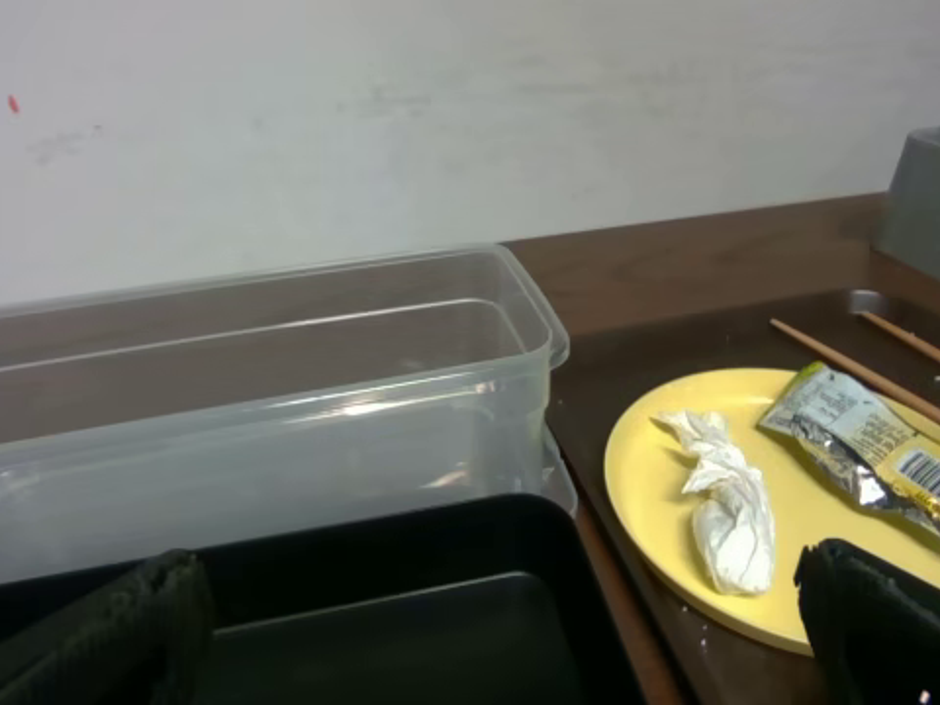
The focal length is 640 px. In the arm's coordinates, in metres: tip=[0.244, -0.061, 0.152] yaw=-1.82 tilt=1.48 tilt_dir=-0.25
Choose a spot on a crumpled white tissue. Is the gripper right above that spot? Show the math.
Crumpled white tissue: pixel (727, 504)
Spot straight below the gripper: below the image
Gap right in the image ≈ 0.101 m
Gap up in the image ≈ 0.144 m
Image right, in the arm's axes = (cos(yaw), sin(yaw)) = (cos(-1.82), sin(-1.82)) = (-0.247, -0.969)
Image up, in the arm's axes = (-sin(yaw), cos(yaw)) = (0.969, -0.247)
Move = gap right · image right + gap up · image up = 0.101 · (-0.247, -0.969) + 0.144 · (0.969, -0.247) = (0.115, -0.133) m
New position = tip + move = (0.244, -0.061) + (0.115, -0.133) = (0.359, -0.194) m
Length of the move = √(0.115² + (-0.133)²) = 0.176 m
Lined up (within 0.02 m)? 0.176 ≥ 0.02, so no
